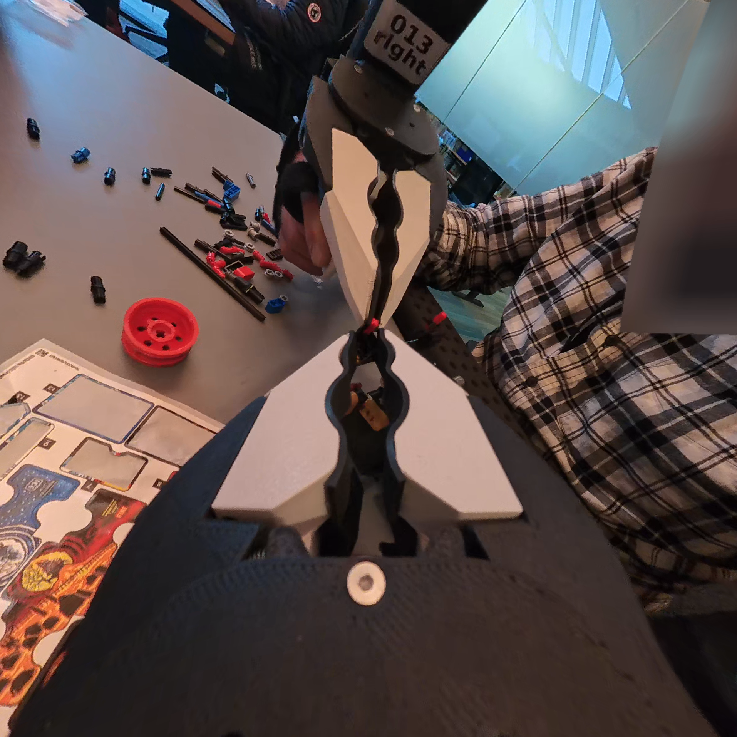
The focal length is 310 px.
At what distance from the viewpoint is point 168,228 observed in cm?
22.8

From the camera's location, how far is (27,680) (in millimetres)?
85

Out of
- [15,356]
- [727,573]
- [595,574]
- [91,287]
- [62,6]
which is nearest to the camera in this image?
[595,574]

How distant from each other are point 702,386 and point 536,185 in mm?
2304

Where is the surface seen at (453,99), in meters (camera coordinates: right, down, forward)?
(0.640, -2.028, 2.341)

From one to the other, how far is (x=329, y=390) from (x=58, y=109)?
1.095 ft

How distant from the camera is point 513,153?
2.10 metres

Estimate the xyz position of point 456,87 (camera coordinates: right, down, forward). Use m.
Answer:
(0.651, -2.086, 2.308)

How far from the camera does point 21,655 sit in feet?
0.29

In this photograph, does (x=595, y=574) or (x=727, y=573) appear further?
(x=727, y=573)

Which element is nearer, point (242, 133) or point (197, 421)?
point (197, 421)

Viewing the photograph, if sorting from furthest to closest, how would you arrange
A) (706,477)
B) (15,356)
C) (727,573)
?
(727,573)
(706,477)
(15,356)

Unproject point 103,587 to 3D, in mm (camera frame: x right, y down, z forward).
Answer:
(-45, 37, 52)

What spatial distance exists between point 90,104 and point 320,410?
0.37 metres

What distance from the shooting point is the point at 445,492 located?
0.219ft

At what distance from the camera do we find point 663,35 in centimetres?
159.1

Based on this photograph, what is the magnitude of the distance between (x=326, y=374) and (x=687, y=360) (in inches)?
12.99

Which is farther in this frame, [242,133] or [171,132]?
[242,133]

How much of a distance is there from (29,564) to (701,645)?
3.674 ft

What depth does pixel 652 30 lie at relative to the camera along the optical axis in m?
1.62

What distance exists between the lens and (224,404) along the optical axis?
0.559 ft

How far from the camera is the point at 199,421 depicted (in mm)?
156

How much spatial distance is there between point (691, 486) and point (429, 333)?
0.25 meters
